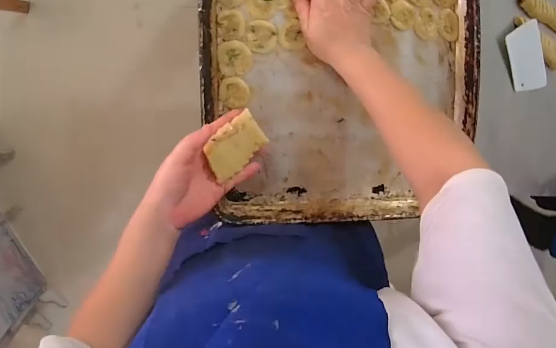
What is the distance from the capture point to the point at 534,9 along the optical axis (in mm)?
513

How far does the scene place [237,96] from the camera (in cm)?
49.9

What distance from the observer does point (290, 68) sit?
500mm

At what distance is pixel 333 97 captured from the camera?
51.9cm

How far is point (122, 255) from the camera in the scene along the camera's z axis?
0.37m

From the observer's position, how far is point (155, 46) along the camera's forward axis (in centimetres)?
119.3

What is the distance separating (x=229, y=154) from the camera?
43.1 cm

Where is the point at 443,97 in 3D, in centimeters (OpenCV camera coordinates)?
(26.2, -11.9, 52.6)

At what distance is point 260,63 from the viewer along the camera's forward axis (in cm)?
49.3

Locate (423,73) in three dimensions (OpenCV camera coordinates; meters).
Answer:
(0.222, -0.152, 0.512)

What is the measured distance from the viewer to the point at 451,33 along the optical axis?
49.8 cm

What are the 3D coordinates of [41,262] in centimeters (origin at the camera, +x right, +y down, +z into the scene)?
(-101.5, 38.7, 131.1)
